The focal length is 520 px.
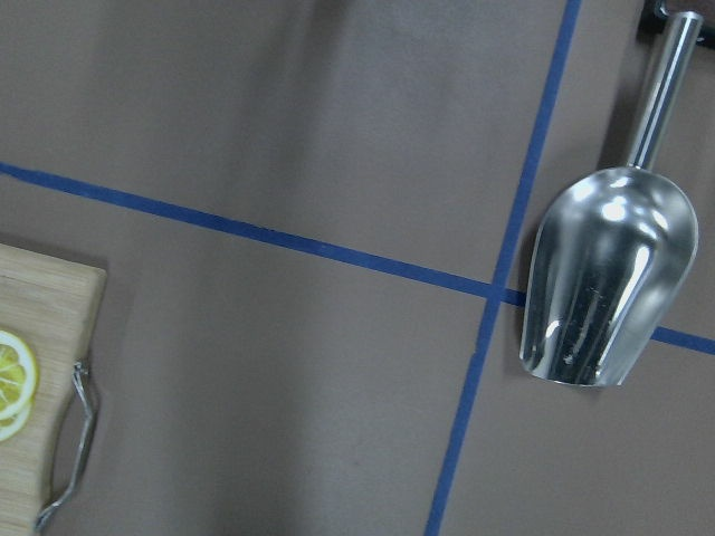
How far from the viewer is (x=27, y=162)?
0.35 m

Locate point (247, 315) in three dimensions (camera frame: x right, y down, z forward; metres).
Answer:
(-0.076, 0.034, 0.352)

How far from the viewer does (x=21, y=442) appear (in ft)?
1.08

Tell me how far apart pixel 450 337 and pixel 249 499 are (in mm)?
177

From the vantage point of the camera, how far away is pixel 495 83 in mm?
351

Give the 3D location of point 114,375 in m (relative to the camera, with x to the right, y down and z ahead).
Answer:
(-0.166, 0.074, 0.351)

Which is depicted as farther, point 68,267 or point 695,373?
point 695,373

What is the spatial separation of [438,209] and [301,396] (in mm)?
159

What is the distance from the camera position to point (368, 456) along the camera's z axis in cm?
35.5

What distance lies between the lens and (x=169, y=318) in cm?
35.1

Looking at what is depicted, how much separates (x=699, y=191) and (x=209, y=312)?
0.35 metres

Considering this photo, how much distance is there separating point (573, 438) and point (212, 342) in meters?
0.26

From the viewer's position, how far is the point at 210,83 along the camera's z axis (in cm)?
34.8

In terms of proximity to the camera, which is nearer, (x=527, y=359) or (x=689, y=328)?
(x=527, y=359)

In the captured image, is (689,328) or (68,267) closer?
(68,267)

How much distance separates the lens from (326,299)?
0.35 meters

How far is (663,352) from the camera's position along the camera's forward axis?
0.36 meters

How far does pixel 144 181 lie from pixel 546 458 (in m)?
0.33

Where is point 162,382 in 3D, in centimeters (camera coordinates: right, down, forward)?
(-13.4, 7.9, 35.1)

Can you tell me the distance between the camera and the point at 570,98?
35.2cm

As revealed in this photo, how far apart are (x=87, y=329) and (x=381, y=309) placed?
195 mm
